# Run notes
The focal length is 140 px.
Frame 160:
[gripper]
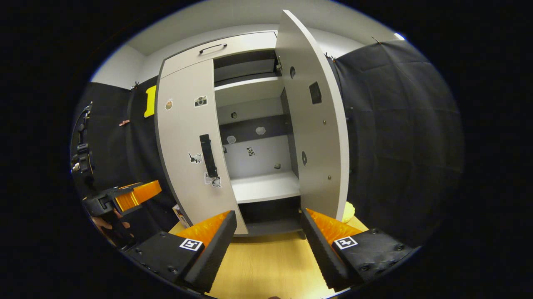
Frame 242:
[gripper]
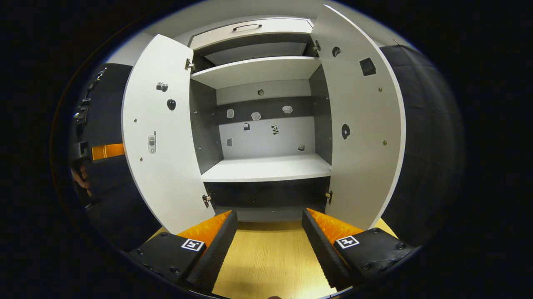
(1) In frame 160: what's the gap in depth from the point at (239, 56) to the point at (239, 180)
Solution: 28.2 cm
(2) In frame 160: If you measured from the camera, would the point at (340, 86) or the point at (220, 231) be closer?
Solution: The point at (220, 231)
